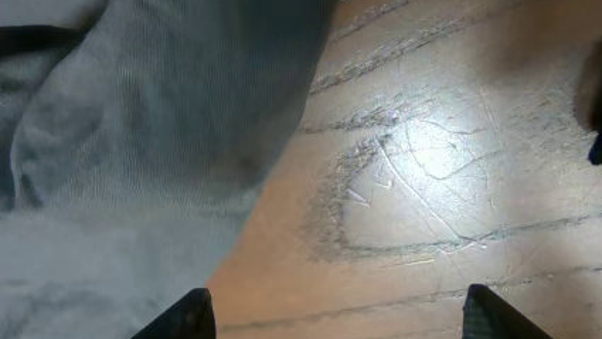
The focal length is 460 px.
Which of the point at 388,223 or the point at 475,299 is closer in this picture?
the point at 475,299

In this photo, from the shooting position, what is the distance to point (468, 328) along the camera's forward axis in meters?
0.089

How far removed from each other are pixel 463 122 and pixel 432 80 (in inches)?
0.62

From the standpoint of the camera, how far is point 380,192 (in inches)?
5.90

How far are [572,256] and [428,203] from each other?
0.048 metres

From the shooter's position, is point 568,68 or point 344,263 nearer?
point 568,68

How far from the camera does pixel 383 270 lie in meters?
0.167

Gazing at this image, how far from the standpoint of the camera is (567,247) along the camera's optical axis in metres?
0.139

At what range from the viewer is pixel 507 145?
12.7 cm

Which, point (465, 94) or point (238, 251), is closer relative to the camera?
point (465, 94)

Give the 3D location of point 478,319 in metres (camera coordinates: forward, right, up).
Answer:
(0.083, 0.033, -0.028)

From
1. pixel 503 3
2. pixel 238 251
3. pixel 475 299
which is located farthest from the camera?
pixel 238 251

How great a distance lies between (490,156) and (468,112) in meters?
0.016

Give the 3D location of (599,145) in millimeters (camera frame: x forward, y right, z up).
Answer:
(112, 77, 6)

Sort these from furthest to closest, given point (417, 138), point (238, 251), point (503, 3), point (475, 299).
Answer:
point (238, 251) > point (417, 138) > point (503, 3) > point (475, 299)

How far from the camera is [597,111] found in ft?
0.376

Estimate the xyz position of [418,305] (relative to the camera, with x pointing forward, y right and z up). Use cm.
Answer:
(17.1, 4.4, -5.1)

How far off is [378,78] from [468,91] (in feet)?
0.082

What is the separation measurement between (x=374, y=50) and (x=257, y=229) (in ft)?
0.273

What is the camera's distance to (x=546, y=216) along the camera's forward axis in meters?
0.135

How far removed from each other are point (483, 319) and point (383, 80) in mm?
73

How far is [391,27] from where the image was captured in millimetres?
121

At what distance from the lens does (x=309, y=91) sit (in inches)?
5.45
